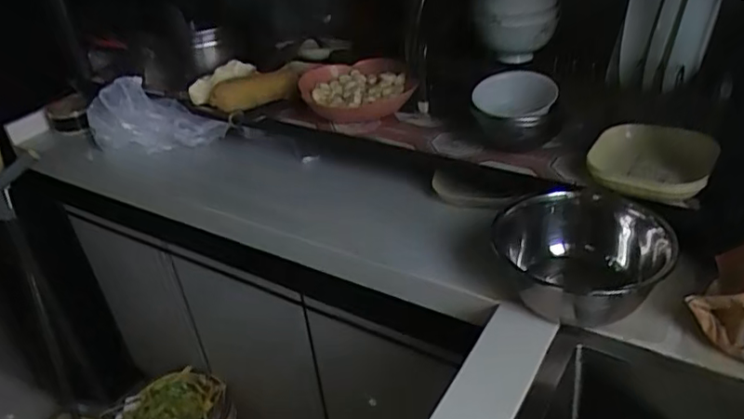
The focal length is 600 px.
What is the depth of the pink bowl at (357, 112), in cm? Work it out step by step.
Edge pixels: (302, 98), (417, 82)
Physical span ≈ 18.2 cm
Apparent span = √((417 - 302)² + (98 - 82)²) = 116 px
Distance = focal length × physical span / apparent span = 600 × 18.2 / 116 = 94.1 cm
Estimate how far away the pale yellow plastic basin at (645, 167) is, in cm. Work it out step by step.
Edge pixels: (589, 150), (712, 172)
Physical span ≈ 15.2 cm
Apparent span = √((712 - 589)² + (172 - 150)²) = 125 px
Distance = focal length × physical span / apparent span = 600 × 15.2 / 125 = 73.0 cm
